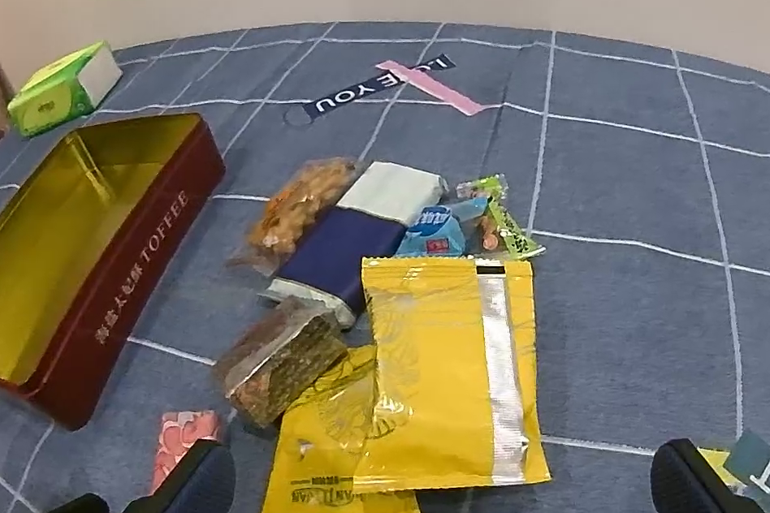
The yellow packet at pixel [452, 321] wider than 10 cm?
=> no
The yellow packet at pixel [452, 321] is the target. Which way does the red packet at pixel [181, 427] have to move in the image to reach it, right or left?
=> right
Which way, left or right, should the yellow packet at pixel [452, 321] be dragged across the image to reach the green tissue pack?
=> left
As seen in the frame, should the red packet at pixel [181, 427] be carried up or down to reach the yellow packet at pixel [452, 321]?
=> up
